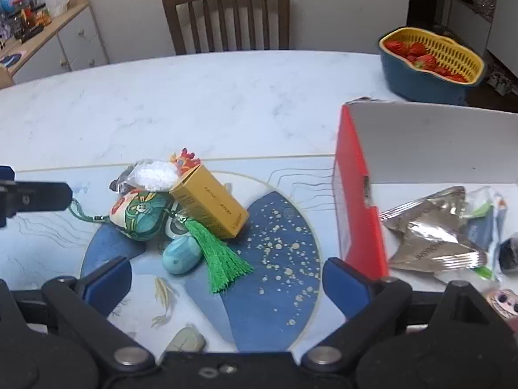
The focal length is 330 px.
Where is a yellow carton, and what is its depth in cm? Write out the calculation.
Position in the image: (205, 199)
Edges: (182, 176), (237, 233)
Size in the image = √((237 - 182)² + (233 - 176)²) = 79 px
Physical size ≈ 7.5 cm
Distance from the camera = focal length × physical size / size in the image = 330 × 7.5 / 79 = 31.3 cm
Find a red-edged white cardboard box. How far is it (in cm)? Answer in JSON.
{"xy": [398, 153], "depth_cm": 32.1}
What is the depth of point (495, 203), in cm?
24.8
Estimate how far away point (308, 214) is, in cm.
34.3
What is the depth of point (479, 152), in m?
0.301
